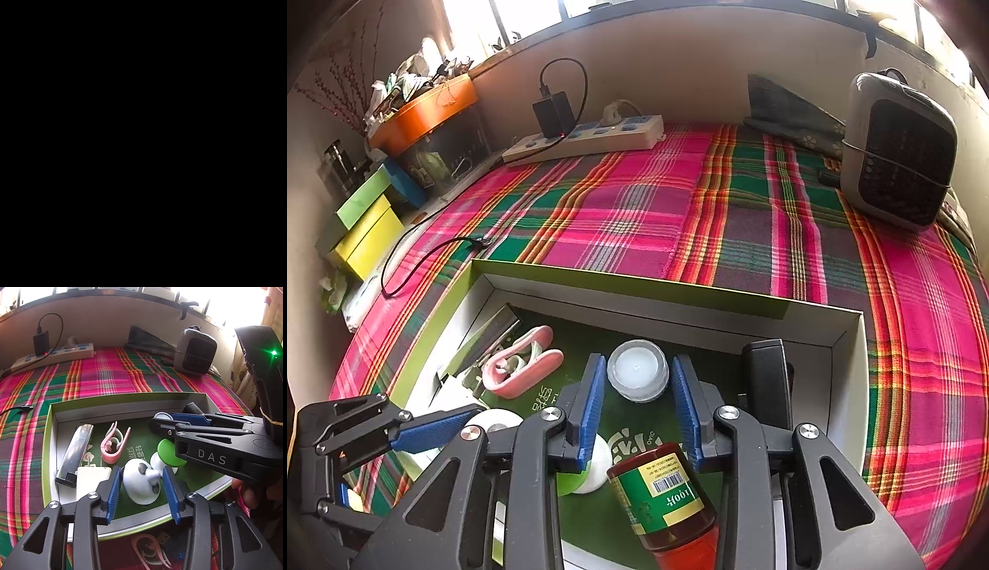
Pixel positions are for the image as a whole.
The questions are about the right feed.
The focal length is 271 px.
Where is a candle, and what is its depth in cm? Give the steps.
Position in the image: (637, 371)
Edges: (619, 393), (658, 347)
Span in pixels = √((658 − 619)² + (393 − 347)²) = 60 px
True span ≈ 2.7 cm
Depth = focal length × true span / span in pixels = 271 × 2.7 / 60 = 12.2 cm
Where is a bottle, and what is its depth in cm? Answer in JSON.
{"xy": [664, 495], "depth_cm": 7.2}
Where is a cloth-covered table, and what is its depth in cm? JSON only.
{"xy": [638, 206], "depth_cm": 22.2}
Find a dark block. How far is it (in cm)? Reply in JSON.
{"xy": [765, 381], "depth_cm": 9.2}
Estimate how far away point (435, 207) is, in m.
0.377
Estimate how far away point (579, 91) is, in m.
0.346
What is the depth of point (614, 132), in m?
0.297
